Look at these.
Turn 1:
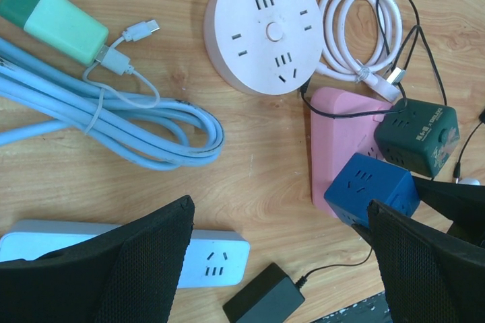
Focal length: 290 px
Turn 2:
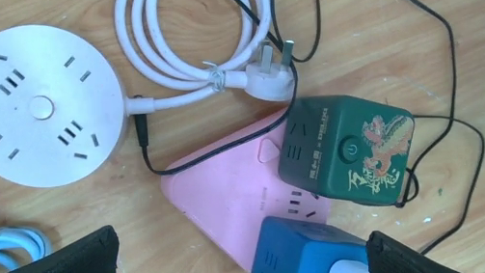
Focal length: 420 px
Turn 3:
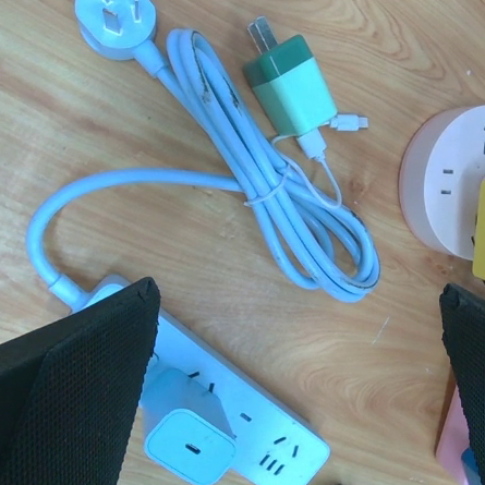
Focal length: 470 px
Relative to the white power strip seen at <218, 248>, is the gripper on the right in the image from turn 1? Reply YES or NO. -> YES.
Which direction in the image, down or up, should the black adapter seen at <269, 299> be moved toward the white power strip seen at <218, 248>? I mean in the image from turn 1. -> Up.
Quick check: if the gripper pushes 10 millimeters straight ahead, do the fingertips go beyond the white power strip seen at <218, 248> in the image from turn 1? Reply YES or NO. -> NO.
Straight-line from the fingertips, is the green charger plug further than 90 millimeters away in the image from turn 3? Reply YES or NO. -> YES.
